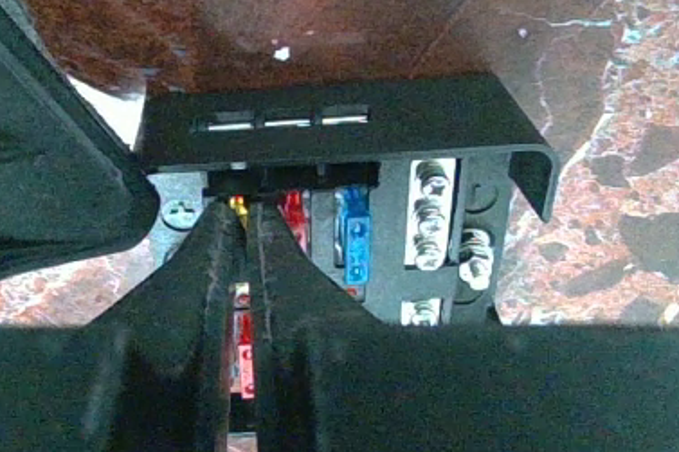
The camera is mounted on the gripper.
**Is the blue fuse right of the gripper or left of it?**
Right.

